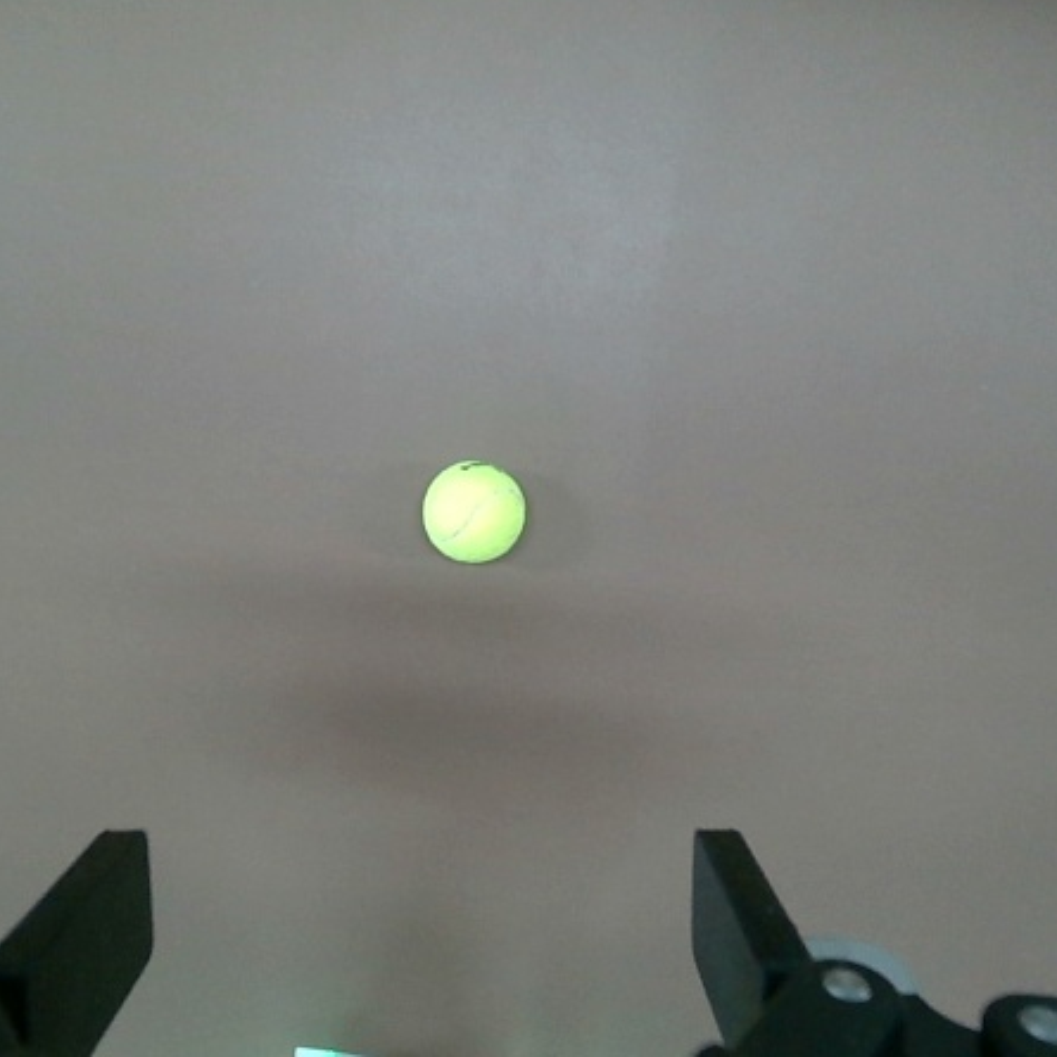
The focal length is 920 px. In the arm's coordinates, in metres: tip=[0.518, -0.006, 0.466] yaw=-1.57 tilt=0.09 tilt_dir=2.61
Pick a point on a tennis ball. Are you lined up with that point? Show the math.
Tennis ball: pixel (471, 504)
Where the gripper would land: (497, 481)
Error right in the image ≈ -0.016 m
Error up in the image ≈ -0.013 m
Image right, in the arm's axes = (cos(yaw), sin(yaw)) = (cos(-1.57), sin(-1.57)) = (0.001, -1.000)
Image up, in the arm's axes = (-sin(yaw), cos(yaw)) = (1.000, 0.001)
Move = error right * image right + error up * image up = -0.016 * (0.001, -1.000) + (-0.013) * (1.000, 0.001) = (-0.013, 0.016) m
Target = tip + move = (0.518, -0.006) + (-0.013, 0.016) = (0.505, 0.010) m
Distance to move = sqrt((-0.013)^2 + 0.016^2) = 0.021 m
Lined up (within 0.02 m)? 0.021 >= 0.02, so no
